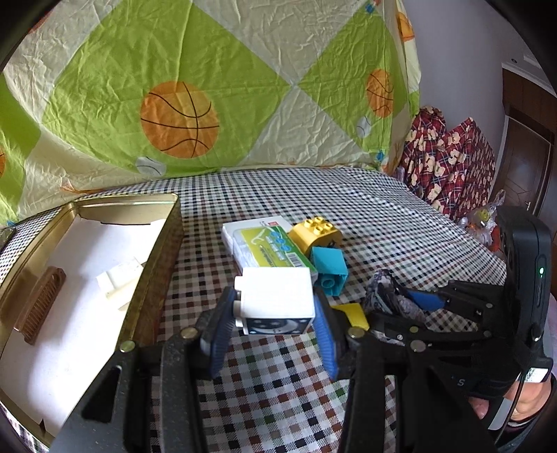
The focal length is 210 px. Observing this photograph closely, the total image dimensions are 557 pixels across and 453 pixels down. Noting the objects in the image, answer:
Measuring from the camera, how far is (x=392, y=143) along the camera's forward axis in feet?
1.995

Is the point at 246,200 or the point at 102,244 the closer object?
the point at 102,244

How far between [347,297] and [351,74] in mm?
534

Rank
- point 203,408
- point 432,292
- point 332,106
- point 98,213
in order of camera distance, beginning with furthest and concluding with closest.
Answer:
1. point 332,106
2. point 98,213
3. point 432,292
4. point 203,408

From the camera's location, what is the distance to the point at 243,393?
0.381 ft

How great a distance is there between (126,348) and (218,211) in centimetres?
26.6

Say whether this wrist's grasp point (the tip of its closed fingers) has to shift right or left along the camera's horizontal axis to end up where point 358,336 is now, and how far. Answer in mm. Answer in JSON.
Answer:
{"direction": "right", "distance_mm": 34}

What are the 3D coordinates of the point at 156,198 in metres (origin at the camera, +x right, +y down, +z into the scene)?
(-0.144, -0.049, 0.233)

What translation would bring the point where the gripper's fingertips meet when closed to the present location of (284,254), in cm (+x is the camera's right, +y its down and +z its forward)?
(1.0, -2.1, 4.8)

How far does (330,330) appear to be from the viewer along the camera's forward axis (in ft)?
0.260

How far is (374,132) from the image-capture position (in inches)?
20.76

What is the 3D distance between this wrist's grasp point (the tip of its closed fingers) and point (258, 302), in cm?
2.7

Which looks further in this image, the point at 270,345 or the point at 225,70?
the point at 225,70

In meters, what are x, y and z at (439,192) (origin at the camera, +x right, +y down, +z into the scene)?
(0.672, -0.185, 0.644)

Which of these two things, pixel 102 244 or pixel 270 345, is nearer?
pixel 270 345

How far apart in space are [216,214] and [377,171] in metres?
0.524

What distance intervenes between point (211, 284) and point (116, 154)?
33.5cm

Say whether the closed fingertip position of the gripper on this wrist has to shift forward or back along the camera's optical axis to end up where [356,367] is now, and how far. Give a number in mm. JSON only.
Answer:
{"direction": "back", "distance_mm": 71}

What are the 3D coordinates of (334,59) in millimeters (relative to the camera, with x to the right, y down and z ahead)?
(148, -427, 360)

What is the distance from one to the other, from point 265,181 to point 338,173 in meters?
0.215

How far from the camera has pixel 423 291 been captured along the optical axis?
0.155m

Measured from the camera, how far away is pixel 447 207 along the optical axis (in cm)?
63.3

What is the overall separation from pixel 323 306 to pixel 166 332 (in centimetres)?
13.0

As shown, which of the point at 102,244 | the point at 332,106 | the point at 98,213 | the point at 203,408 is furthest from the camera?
the point at 332,106

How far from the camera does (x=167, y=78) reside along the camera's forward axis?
0.262 m

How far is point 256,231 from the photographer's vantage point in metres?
0.200

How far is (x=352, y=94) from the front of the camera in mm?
437
